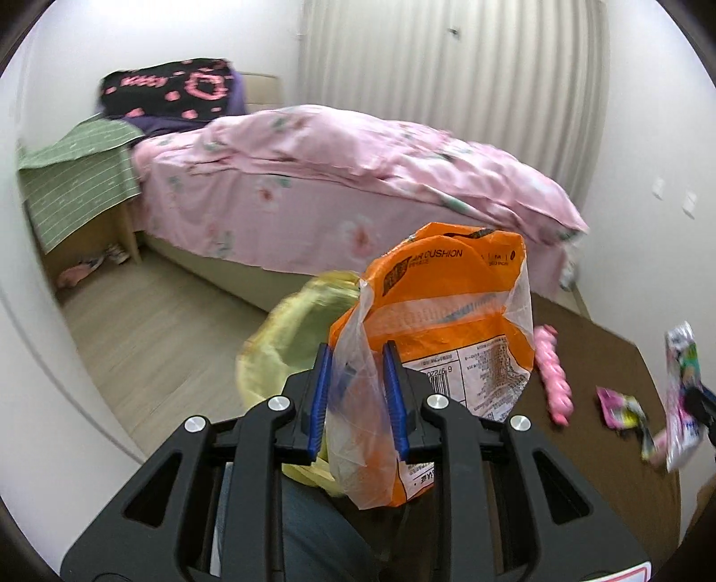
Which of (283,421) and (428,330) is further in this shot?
(428,330)

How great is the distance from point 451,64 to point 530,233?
204.6 cm

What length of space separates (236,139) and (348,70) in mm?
1981

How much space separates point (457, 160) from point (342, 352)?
0.591 metres

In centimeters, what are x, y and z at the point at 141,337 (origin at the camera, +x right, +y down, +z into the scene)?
(-83.2, 20.1, 82.0)

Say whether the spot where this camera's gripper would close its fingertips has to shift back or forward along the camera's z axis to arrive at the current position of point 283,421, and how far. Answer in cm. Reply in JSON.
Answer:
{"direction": "back", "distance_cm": 6.0}

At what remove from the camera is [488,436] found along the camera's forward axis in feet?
0.206

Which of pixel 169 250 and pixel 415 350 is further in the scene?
pixel 169 250

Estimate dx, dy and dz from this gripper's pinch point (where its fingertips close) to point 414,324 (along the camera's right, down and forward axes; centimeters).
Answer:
(3.0, -1.5, 0.4)

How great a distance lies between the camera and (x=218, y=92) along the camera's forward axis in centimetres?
136.1

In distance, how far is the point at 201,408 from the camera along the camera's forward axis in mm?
674

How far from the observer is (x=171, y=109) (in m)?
1.107

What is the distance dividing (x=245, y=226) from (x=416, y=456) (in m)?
0.858

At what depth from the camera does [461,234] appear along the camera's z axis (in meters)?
0.146

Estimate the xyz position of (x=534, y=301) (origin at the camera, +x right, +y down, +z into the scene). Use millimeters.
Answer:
(332, 27, 428)

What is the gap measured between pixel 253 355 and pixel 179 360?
75.6cm

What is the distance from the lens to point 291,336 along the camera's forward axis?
0.309 metres

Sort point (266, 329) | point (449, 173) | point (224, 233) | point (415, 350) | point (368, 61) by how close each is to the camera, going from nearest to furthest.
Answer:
point (415, 350)
point (266, 329)
point (449, 173)
point (224, 233)
point (368, 61)

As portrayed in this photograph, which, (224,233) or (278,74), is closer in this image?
(224,233)

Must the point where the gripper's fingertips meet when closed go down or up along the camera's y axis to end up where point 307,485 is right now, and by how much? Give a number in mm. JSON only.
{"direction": "down", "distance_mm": 154}

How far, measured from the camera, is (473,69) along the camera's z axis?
1.521m

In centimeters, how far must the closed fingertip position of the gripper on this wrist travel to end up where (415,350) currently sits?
3.0

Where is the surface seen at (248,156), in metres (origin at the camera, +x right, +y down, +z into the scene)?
(-0.309, -0.375, 0.693)

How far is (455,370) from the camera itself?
0.135 meters

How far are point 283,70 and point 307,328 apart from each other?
266.2 centimetres

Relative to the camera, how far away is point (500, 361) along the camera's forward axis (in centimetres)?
14.6

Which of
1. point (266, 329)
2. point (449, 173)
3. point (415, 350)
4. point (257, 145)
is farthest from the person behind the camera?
point (257, 145)
